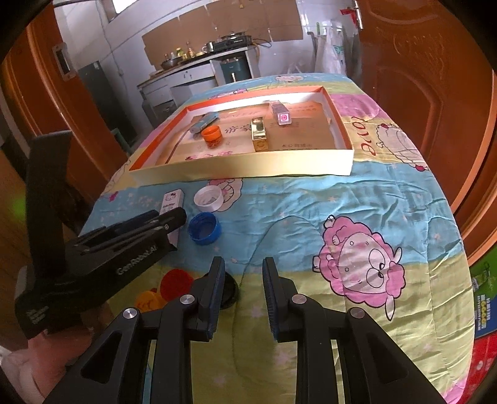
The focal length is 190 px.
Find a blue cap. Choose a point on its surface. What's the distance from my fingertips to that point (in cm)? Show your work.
Where the fingertips would meet: pixel (246, 266), depth ≈ 12.9 cm
Blue cap: pixel (204, 227), depth ≈ 18.2 cm
Ahead = object depth - fingertip depth = 18.2 - 12.9 = 5.3 cm
Right of the fingertips ≈ -4.0 cm
Down from the fingertips ≈ -2.2 cm
Total distance = √(ahead² + right² + down²) = √(5.3² + (-4.0)² + (-2.2)²) = 7.0 cm
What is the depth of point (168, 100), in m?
1.62
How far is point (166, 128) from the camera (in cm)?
32.4
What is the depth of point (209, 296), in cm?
8.1
